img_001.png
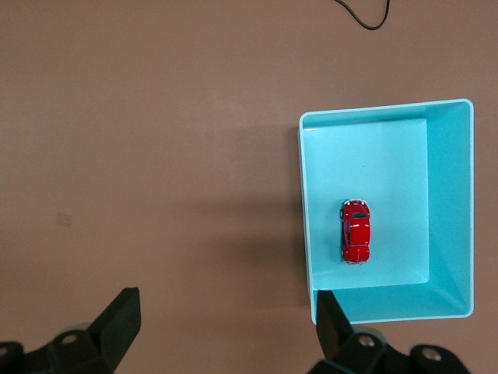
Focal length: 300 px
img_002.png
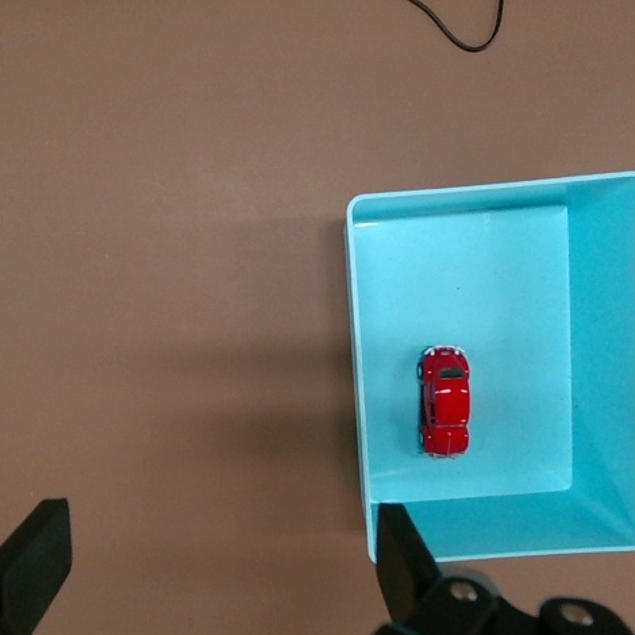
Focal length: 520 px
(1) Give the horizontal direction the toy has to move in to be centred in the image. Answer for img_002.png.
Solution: left
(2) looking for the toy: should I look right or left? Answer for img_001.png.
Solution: right
